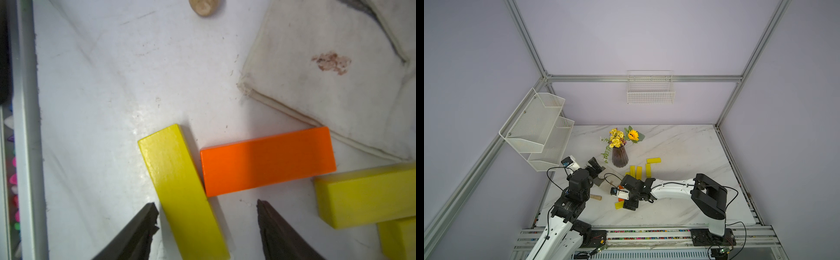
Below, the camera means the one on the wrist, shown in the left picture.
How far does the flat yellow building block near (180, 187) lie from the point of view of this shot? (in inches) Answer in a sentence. In this image, the depth of the flat yellow building block near (180, 187) is roughly 3.8 inches.
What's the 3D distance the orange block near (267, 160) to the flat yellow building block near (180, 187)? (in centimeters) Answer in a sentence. The estimated distance from the flat yellow building block near (180, 187) to the orange block near (267, 160) is 6.1 centimeters.
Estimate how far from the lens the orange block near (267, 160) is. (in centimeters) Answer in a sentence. The distance from the camera to the orange block near (267, 160) is 9.9 centimeters.
